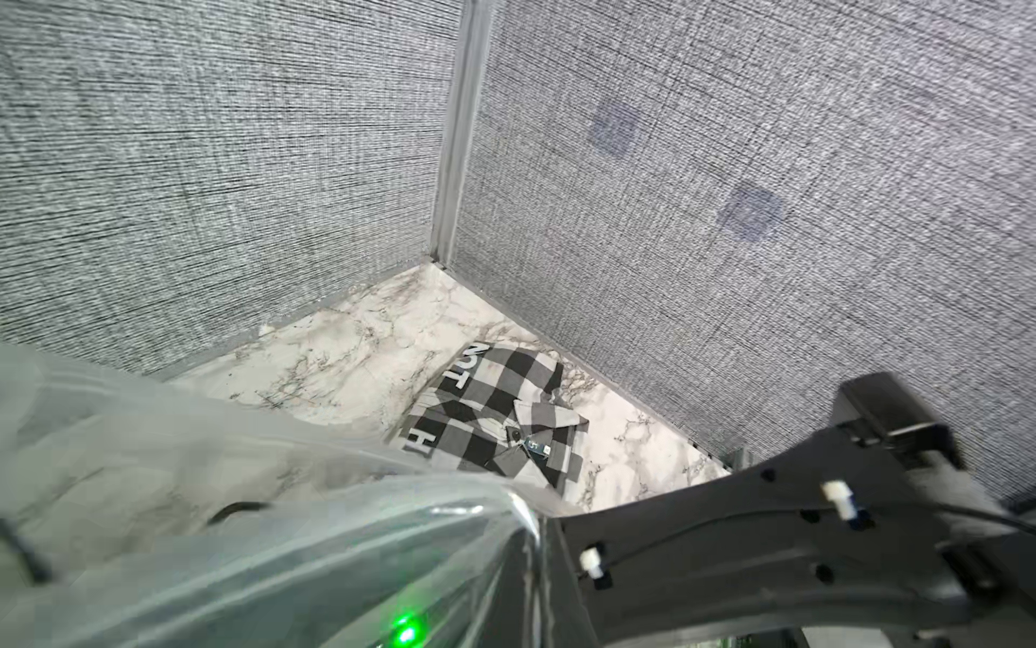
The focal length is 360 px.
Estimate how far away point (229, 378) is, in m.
0.44
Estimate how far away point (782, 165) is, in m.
0.47
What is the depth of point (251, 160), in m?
0.43
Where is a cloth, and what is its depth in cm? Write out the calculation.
Position in the image: (487, 419)
Opposite edges: (419, 393), (586, 430)
Size in the image = sqrt((586 - 419)^2 + (430 - 393)^2) = 171 px
True size ≈ 25.4 cm
Depth = focal length * true size / size in the image = 360 * 25.4 / 171 = 53.5 cm
